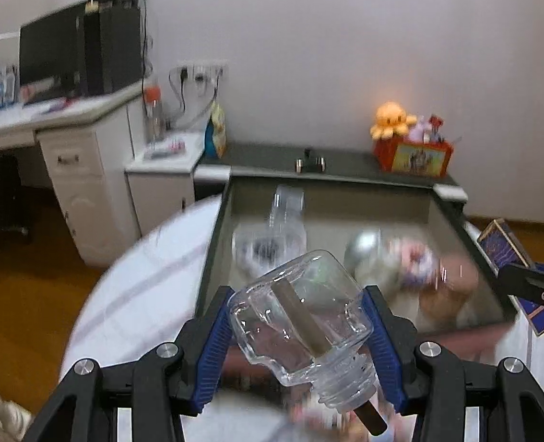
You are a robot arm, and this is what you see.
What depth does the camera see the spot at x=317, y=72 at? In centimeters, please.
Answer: 120.5 centimeters
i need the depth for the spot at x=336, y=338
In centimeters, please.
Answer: 10.3 centimeters
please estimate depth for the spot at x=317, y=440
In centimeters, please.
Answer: 17.0 centimeters
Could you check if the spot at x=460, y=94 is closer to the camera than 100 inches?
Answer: yes
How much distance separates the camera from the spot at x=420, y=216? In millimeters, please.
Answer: 388 millimeters
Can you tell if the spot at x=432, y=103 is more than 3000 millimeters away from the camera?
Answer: no
